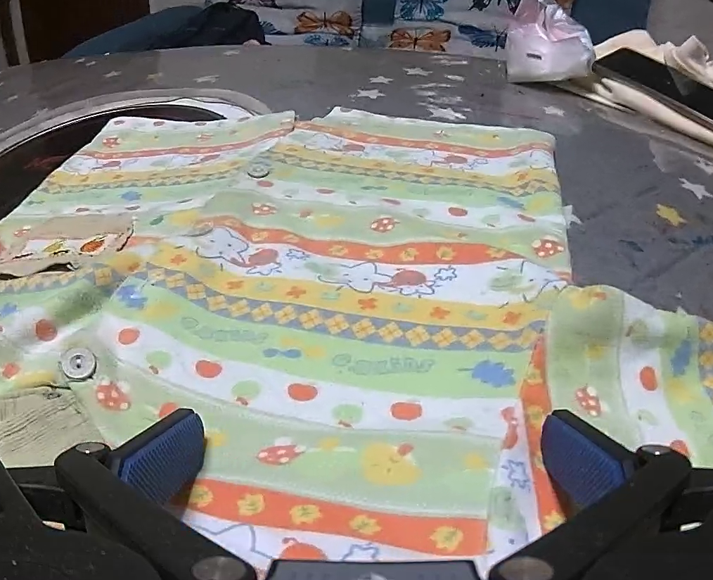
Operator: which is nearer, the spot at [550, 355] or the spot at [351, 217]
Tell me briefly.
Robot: Looks like the spot at [550, 355].
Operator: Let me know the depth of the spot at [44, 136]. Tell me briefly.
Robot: 39.4 cm, roughly.
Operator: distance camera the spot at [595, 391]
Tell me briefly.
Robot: It's roughly 16.1 cm from the lens.
